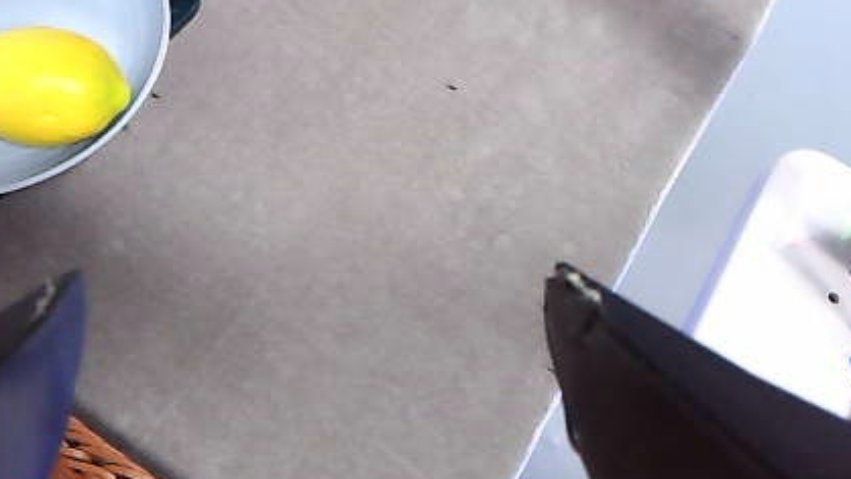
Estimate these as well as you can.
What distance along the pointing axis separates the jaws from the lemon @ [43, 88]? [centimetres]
That'd be 29.5 centimetres.
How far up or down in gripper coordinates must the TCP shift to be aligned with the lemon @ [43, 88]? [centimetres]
It's 7.0 centimetres down.
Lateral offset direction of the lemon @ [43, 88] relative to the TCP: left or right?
Left!
